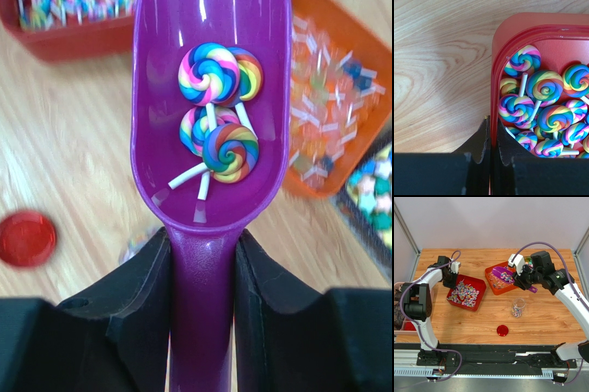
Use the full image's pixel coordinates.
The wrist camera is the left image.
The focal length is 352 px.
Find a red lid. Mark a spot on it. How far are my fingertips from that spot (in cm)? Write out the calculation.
Where the fingertips would meet: at (199, 235), depth ~ 14.9 cm
Red lid: at (23, 238), depth ~ 37.9 cm
Ahead = object depth - fingertip depth = 37.9 - 14.9 = 23.0 cm
Right of the fingertips ~ -19.2 cm
Down from the fingertips ~ 3.1 cm
Straight-line distance = sqrt(ahead**2 + right**2 + down**2) = sqrt(23.0**2 + (-19.2)**2 + 3.1**2) = 30.1 cm
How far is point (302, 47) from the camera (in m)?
0.423
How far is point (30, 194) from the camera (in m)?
0.386
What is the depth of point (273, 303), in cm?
6.9
